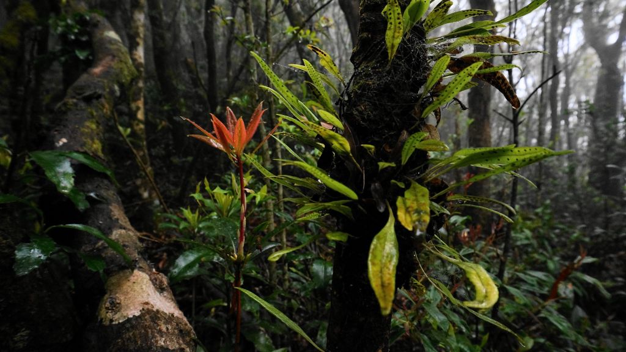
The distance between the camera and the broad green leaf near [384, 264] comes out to 16.3 inches.
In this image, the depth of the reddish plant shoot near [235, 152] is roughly 24.0 inches.
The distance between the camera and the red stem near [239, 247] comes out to 25.2 inches.
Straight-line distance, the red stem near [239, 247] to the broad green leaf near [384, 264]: 12.7 inches.
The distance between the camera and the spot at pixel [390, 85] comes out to 21.9 inches.
